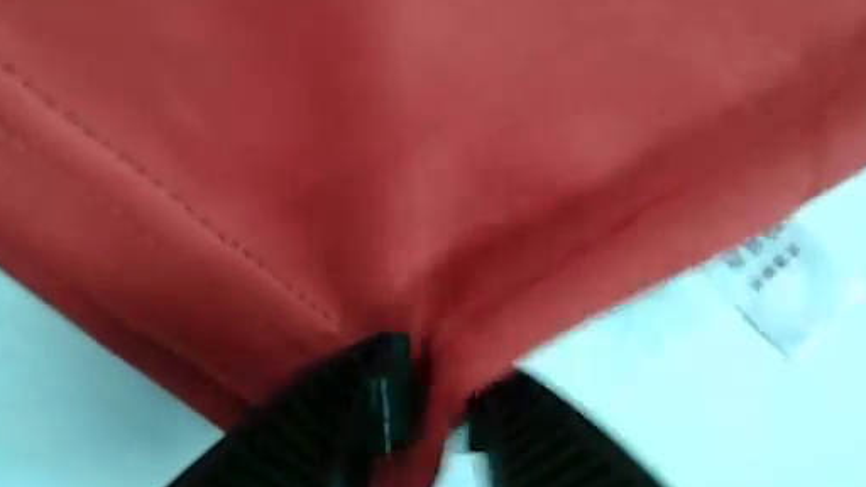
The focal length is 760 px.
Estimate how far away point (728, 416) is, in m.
0.15
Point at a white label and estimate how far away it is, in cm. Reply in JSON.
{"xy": [778, 276], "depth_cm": 13.6}
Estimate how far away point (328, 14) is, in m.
0.11
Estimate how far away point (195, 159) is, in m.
0.12
